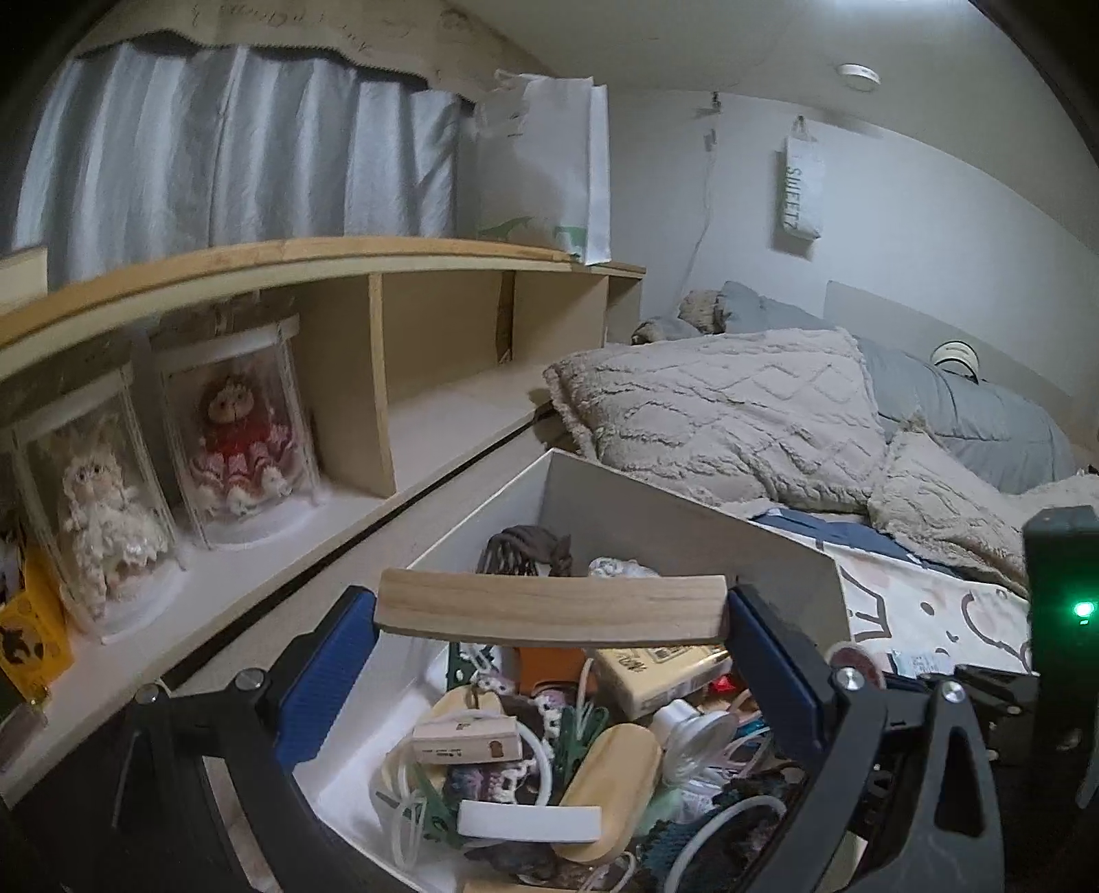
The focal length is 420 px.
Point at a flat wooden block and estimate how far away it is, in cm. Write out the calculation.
Location: (550, 603)
Endpoints: (550, 647), (552, 577)
Size in pixels = sqrt((552 - 550)^2 + (647 - 577)^2) = 70 px
True size: about 1.9 cm
Distance from the camera = focal length * true size / size in pixels = 420 * 1.9 / 70 = 11.4 cm
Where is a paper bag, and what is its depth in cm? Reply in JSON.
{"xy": [550, 172], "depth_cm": 62.3}
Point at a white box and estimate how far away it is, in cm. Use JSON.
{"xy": [687, 509], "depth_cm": 32.3}
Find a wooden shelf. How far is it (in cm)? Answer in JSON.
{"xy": [385, 262], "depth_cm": 35.2}
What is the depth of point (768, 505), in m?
0.556
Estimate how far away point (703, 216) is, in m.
1.018
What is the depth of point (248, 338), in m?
0.292
